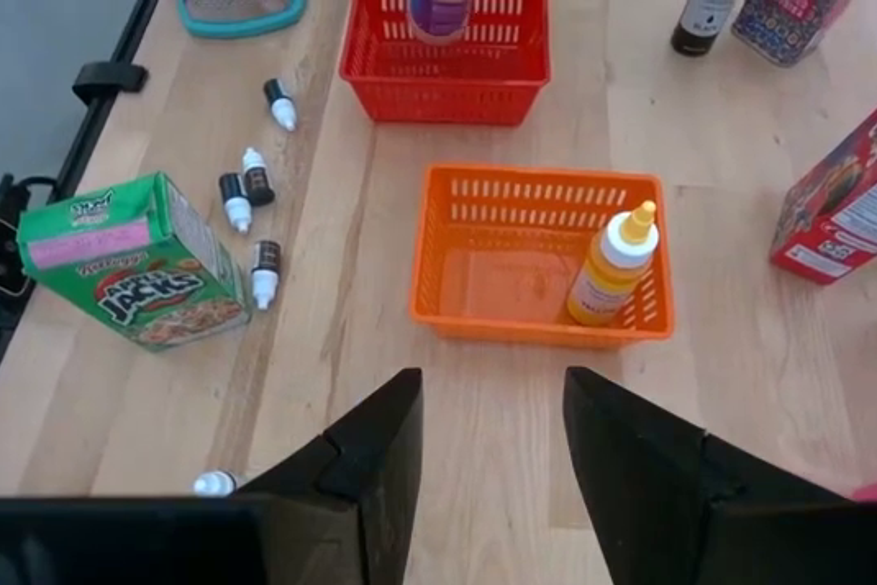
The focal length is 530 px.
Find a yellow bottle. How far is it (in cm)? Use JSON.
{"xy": [625, 243], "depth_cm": 27.6}
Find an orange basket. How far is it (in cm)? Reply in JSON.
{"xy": [512, 220], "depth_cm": 38.3}
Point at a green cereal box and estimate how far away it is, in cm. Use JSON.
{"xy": [122, 251], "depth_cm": 26.1}
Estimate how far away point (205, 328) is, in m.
0.353
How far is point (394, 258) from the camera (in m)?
0.386
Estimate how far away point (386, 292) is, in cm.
37.6
